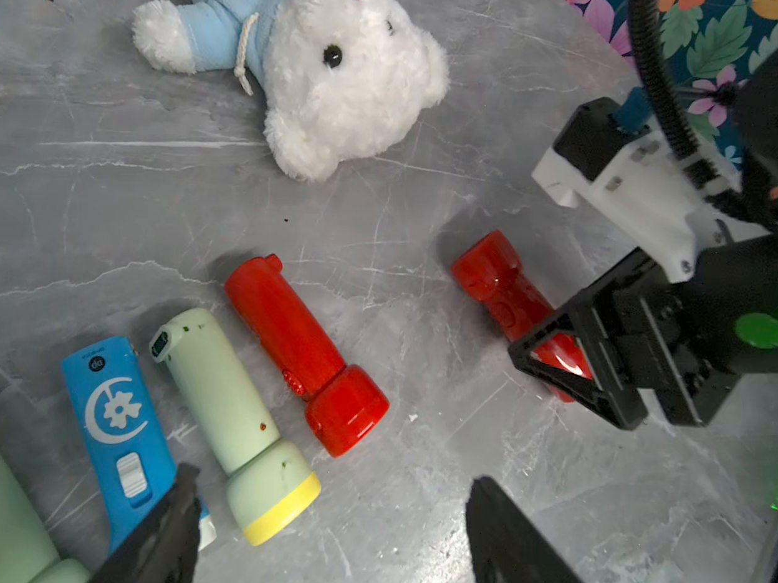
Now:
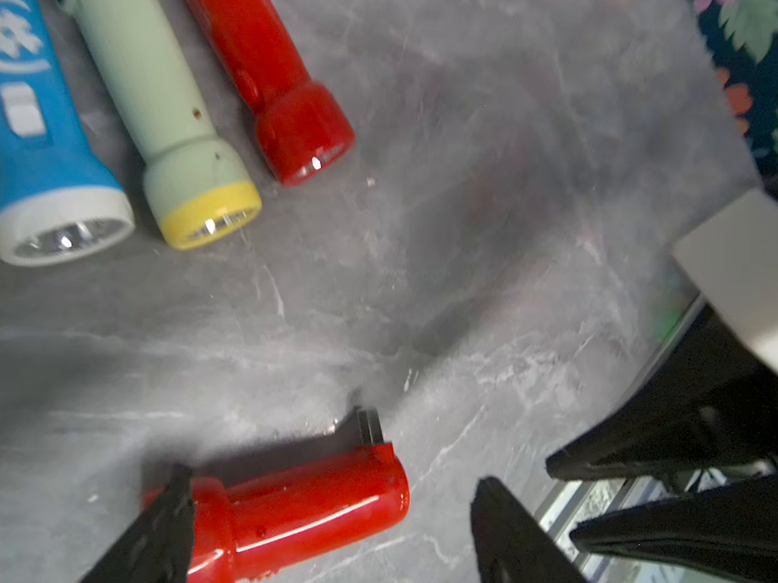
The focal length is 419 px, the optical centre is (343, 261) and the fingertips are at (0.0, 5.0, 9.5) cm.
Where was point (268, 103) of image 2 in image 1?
[313, 397]
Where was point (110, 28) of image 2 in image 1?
[192, 375]
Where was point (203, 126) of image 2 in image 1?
[269, 434]
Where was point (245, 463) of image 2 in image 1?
out of view
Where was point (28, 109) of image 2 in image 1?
[135, 474]
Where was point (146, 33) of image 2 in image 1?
[216, 373]
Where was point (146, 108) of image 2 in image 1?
[225, 434]
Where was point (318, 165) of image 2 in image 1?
[362, 434]
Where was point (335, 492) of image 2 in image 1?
out of view
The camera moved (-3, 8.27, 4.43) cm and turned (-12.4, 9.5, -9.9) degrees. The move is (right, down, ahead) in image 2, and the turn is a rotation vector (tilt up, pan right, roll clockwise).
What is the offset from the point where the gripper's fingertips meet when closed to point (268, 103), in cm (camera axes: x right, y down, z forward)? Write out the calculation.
In image 1: (313, 397)
Lens distortion: small, but non-square pixels can throw off triangulation
Depth ~ 19.7 cm
Right of the camera ~ -3.5 cm
Down from the camera ~ -7.0 cm
Offset = (right, down, depth) - fingertips = (-3.5, -7.0, 19.7) - (0.0, 5.0, 9.5) = (-3.5, -12.0, 10.2) cm
Between the fingers? no
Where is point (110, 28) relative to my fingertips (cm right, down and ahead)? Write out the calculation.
In image 1: (192, 375)
Lens distortion: small, but non-square pixels can throw off triangulation
Depth ~ 17.2 cm
Right of the camera ~ -9.6 cm
Down from the camera ~ -9.0 cm
Offset = (right, down, depth) - fingertips = (-9.6, -9.0, 17.2) - (0.0, 5.0, 9.5) = (-9.6, -14.0, 7.7) cm
Between the fingers? no
